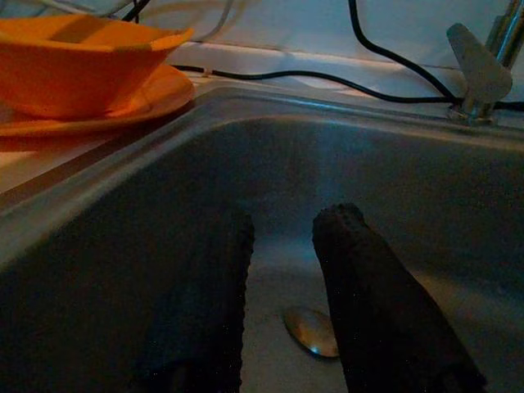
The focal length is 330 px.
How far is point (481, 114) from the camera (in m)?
0.30
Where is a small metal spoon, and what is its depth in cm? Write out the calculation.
Position in the image: (312, 332)
Edges: (303, 307), (315, 354)
Size in the image = sqrt((315 - 303)**2 + (354 - 307)**2) = 49 px
Physical size ~ 4.5 cm
Distance from the camera = focal length * physical size / size in the image = 330 * 4.5 / 49 = 30.3 cm
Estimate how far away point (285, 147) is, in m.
0.32
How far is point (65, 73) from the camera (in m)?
0.21
